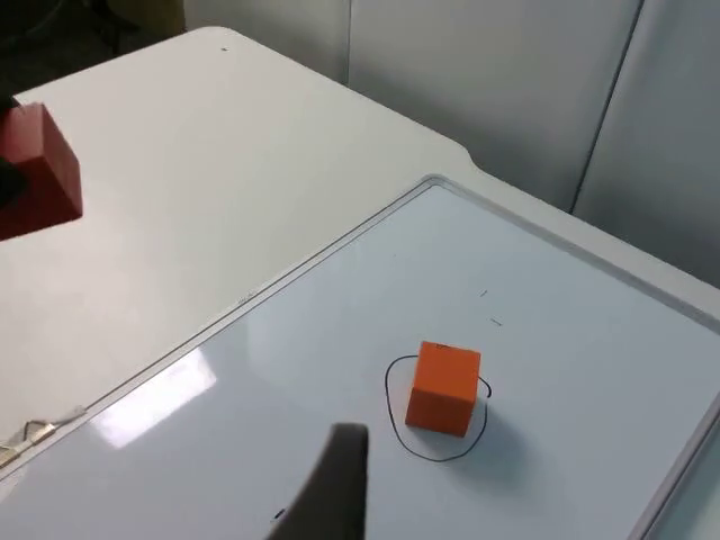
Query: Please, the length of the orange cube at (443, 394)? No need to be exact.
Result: 7 cm
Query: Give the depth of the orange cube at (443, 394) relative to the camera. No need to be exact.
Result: 52 cm
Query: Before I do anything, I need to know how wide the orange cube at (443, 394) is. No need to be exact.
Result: 5 cm
